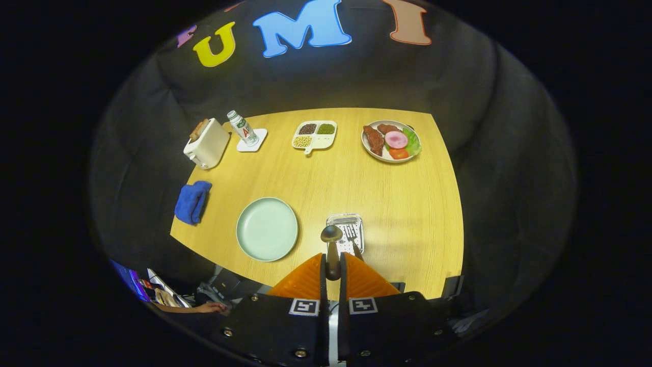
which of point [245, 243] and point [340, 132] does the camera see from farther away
point [340, 132]
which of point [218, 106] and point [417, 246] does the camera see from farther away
point [218, 106]
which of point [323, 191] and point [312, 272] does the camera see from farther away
point [323, 191]
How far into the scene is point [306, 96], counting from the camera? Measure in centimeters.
64.1
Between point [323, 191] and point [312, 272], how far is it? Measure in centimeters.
39.0
